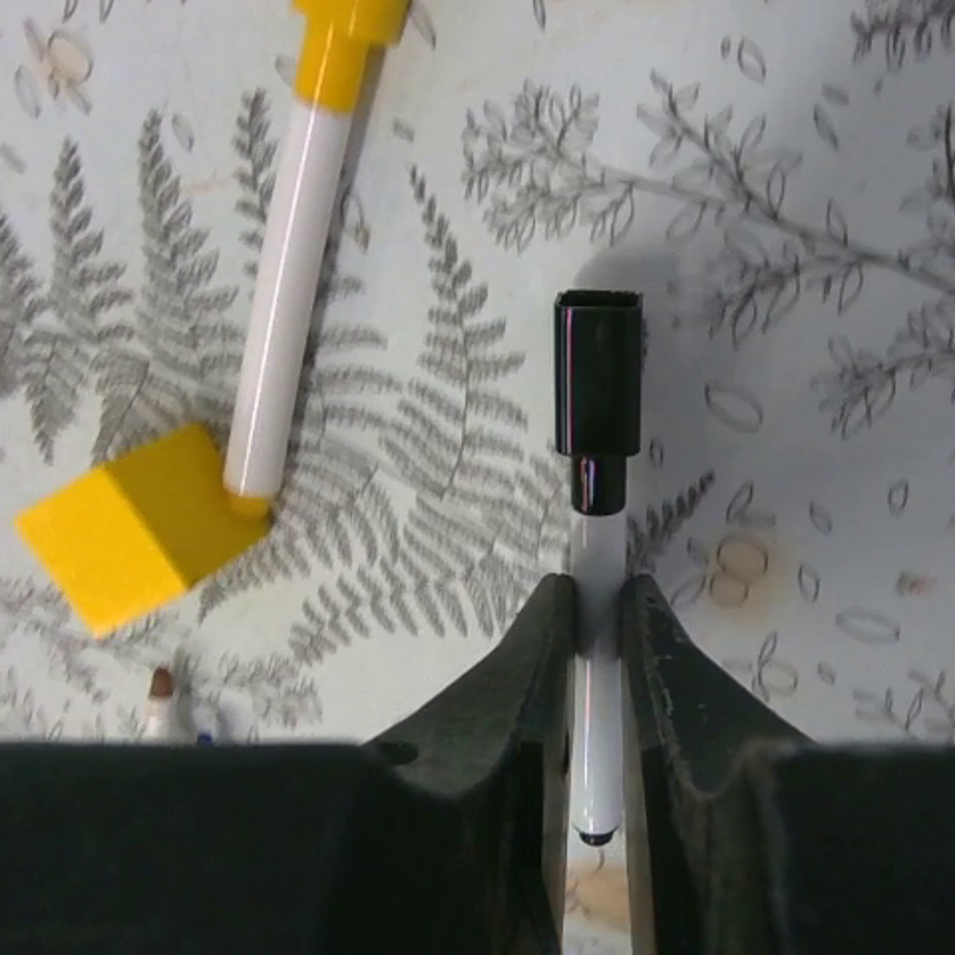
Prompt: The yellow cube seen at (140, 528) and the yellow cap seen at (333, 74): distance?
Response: About 78 millimeters

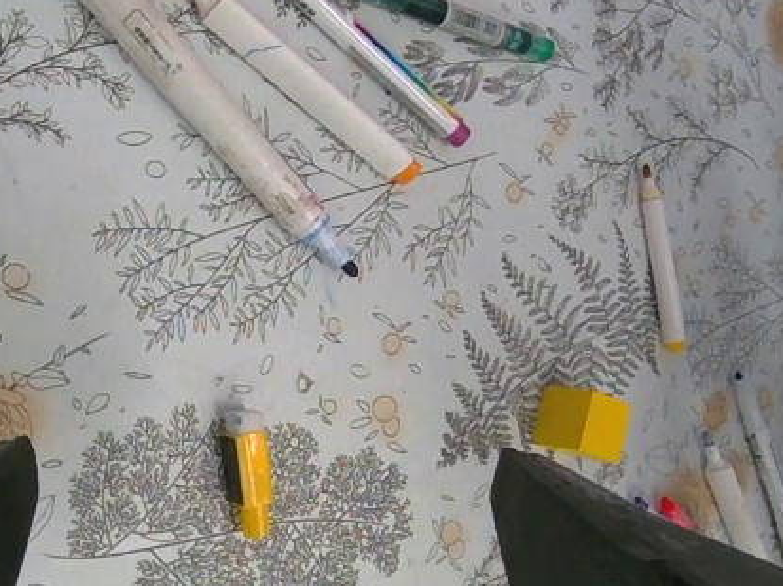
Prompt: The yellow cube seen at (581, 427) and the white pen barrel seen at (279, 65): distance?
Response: About 180 millimeters

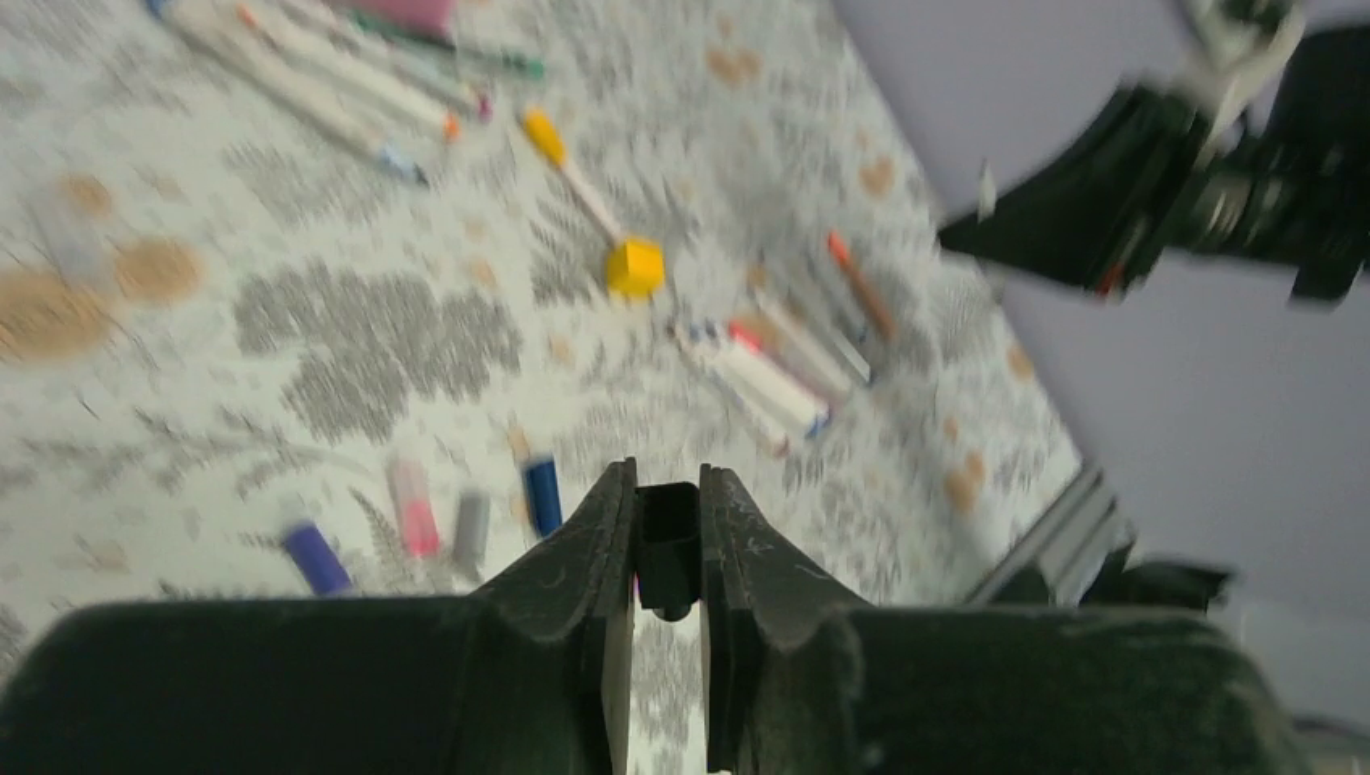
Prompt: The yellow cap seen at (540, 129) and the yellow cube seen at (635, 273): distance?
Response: About 111 millimeters

